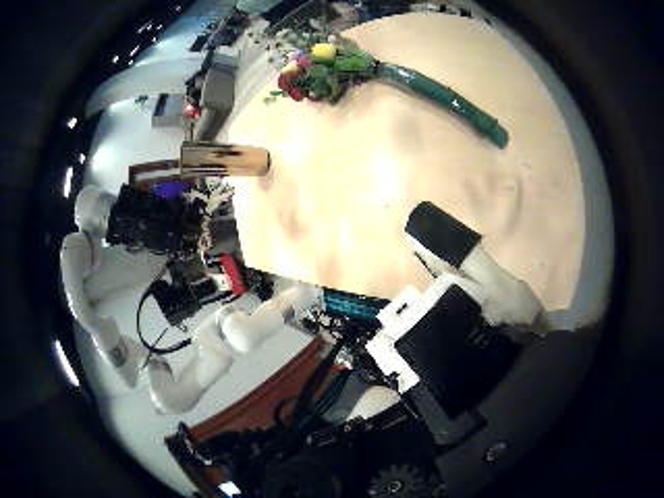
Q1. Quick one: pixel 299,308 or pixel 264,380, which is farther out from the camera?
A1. Pixel 264,380 sits farther back.

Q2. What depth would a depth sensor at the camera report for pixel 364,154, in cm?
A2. Maybe 29.9 cm.

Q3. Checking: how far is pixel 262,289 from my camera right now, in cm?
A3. Somewhere near 199.9 cm.

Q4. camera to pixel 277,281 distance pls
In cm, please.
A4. The camera is 189.5 cm from pixel 277,281.

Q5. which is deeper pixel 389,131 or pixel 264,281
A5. Pixel 264,281, I'd say.

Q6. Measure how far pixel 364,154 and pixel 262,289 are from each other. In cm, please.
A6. ~210.4 cm

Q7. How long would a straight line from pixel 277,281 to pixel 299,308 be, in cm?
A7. Approximately 153.9 cm.

